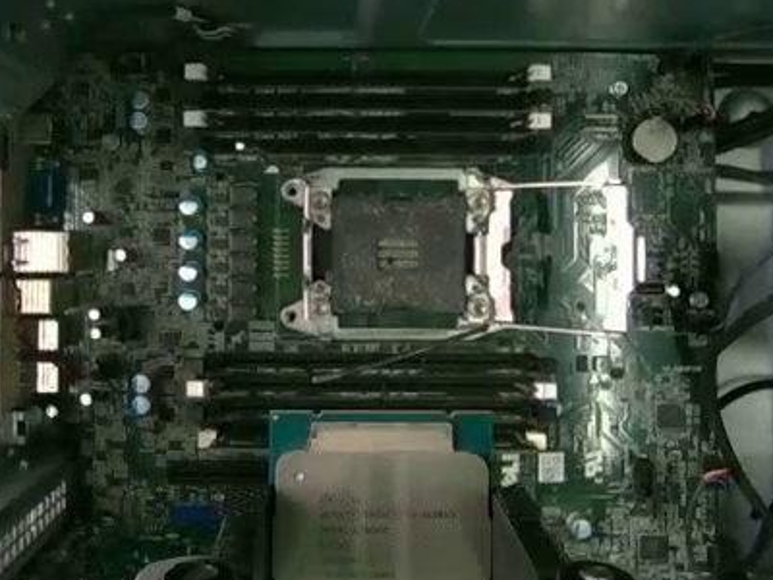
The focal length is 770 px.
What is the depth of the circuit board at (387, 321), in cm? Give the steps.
True span ≈ 27.0 cm
Edge pixels: (76, 318), (682, 325)
Span in the image = √((682 − 76)² + (325 − 318)²) = 606 px
Depth = focal length × true span ÷ span in the image = 770 × 27.0 ÷ 606 = 34.3 cm
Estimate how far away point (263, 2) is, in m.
0.278
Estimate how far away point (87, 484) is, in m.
0.338
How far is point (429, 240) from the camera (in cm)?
33.8
